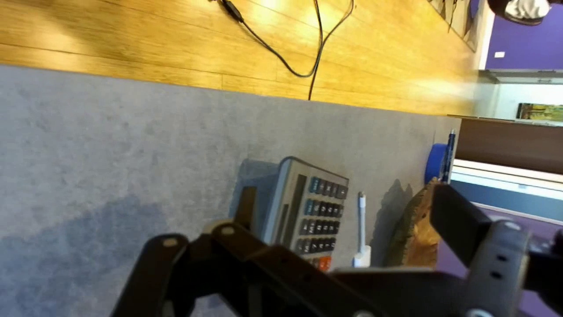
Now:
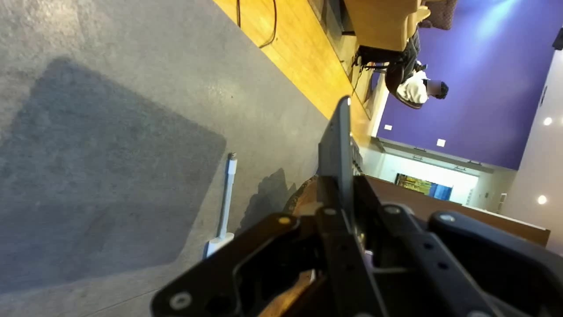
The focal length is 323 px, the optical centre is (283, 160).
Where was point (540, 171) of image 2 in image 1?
out of view
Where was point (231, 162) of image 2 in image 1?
[361, 198]
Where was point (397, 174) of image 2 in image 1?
[520, 104]
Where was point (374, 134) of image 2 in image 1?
[482, 67]
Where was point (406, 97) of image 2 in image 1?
[519, 14]
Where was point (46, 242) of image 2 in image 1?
hidden
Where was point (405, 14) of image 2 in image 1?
out of view
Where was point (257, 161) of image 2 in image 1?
[378, 185]
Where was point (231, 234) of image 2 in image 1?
[368, 247]
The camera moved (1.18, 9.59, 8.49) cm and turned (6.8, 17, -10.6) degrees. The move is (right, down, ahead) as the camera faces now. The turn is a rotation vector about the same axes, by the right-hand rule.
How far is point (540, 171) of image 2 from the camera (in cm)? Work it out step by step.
In image 1: out of view, so can't triangulate
Estimated depth ≈ 404.0 cm
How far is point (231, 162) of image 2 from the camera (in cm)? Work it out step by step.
In image 1: (361, 198)
Lens distortion: small
Without the rotation = (361, 198) rotated by (-6.8, -17, 10.6) degrees = (253, 241)
Parallax in y = 241 - 162 = 79 px
Pixels from centre = 241 - 160 = 81 px
Depth = (focal length * move down - pixels from centre * move ahead) / parallax = (323 * 9.59 - 81 * 8.49) / 79 = (3097.57 - 687.69) / 79 = 2409.88 / 79 = 30.5 cm
